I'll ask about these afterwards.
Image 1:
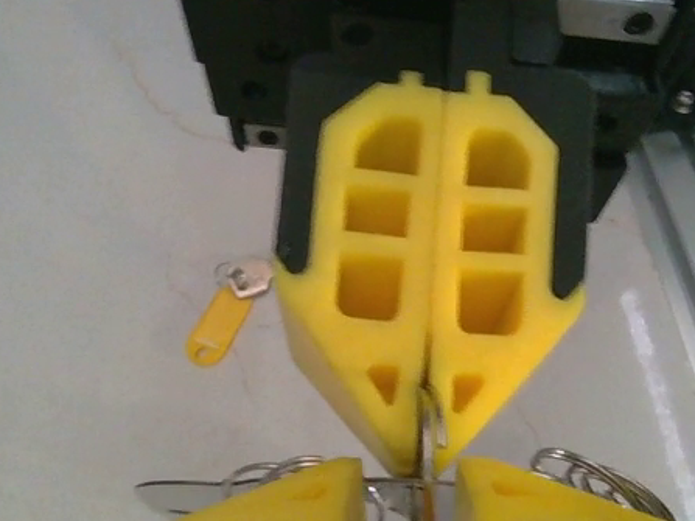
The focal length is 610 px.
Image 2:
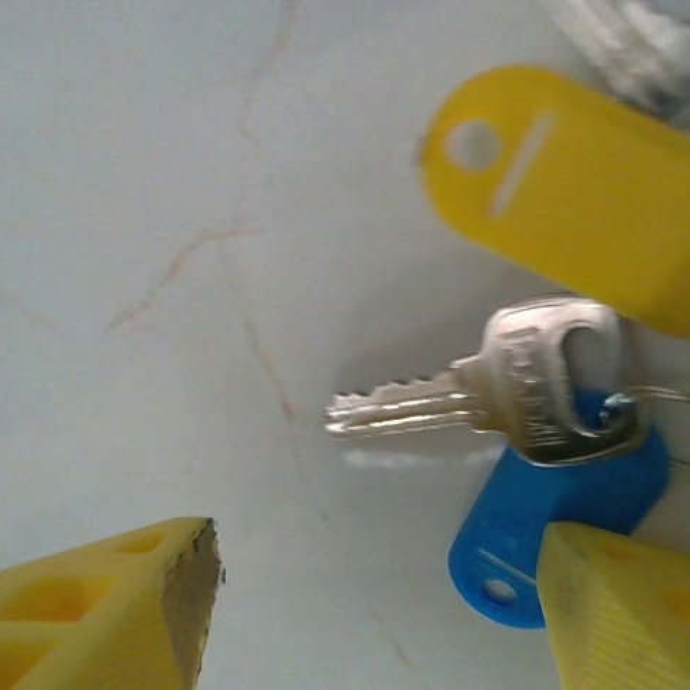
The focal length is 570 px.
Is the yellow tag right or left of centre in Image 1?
left
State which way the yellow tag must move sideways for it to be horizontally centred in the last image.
left
